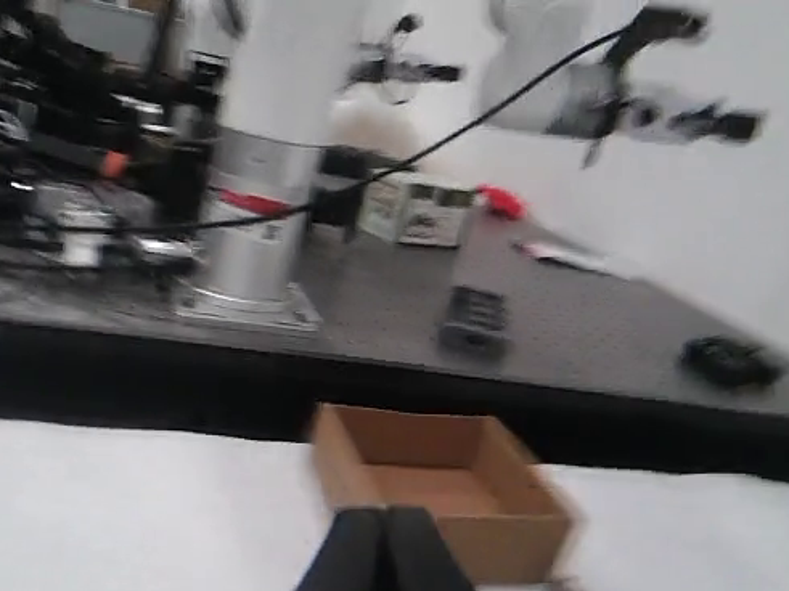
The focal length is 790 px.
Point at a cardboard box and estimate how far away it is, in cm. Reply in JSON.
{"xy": [506, 522], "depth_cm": 47.6}
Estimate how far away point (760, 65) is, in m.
1.229
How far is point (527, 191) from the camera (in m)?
1.967
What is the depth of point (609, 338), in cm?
93.4
